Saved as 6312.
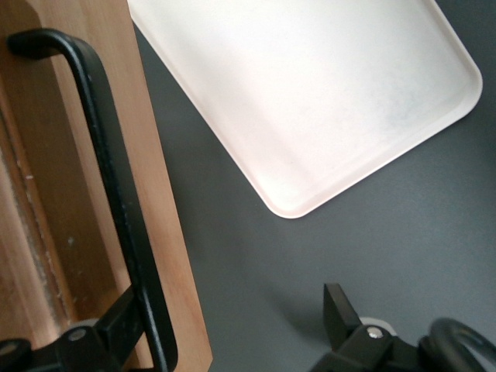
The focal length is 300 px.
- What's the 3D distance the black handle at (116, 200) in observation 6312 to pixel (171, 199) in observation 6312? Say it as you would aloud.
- ninety-seven millimetres
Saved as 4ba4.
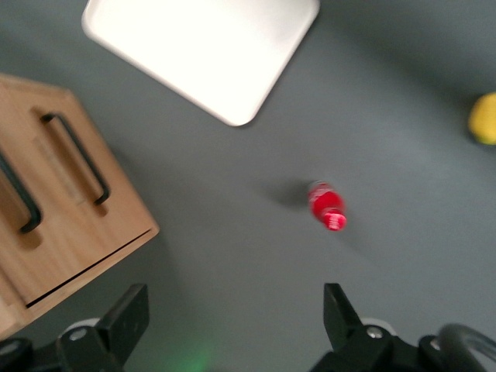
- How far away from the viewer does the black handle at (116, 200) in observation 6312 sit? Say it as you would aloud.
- one hundred twenty-two millimetres
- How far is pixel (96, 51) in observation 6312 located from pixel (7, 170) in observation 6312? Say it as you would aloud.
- eighty-nine millimetres
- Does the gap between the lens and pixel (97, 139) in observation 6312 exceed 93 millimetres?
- yes
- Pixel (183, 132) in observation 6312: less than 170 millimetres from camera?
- no
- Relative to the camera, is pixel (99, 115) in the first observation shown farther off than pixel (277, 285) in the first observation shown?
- no
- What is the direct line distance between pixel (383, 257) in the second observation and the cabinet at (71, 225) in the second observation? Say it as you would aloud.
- five hundred fifty-three millimetres
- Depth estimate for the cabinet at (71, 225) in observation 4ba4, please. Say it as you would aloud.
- four hundred twenty-five millimetres
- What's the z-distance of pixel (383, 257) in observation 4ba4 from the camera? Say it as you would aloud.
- five hundred ninety-one millimetres
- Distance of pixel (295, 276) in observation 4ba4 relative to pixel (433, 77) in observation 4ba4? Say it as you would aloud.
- four hundred fifty-four millimetres
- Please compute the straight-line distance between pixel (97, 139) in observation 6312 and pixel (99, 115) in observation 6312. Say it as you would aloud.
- ten millimetres
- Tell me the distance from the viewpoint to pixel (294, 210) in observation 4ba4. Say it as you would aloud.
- five hundred ninety-five millimetres
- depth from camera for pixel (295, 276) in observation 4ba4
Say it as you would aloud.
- six hundred twenty millimetres
